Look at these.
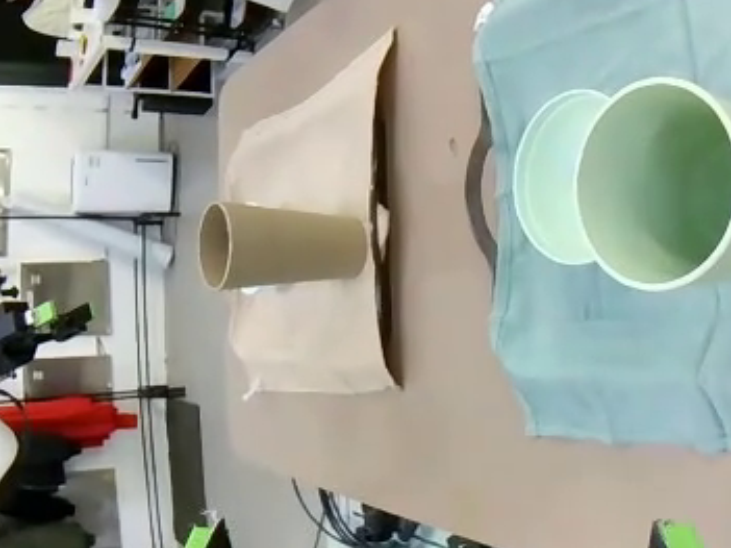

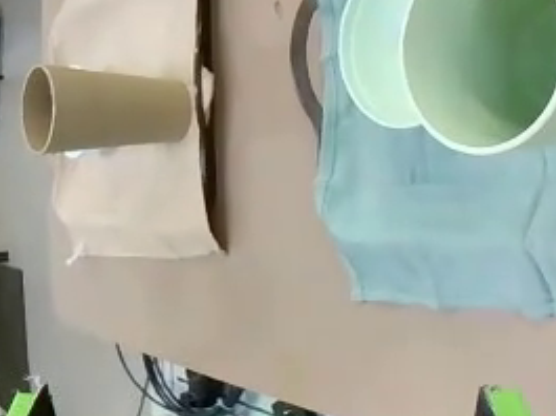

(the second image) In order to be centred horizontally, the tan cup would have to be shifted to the right.
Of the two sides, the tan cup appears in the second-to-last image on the left.
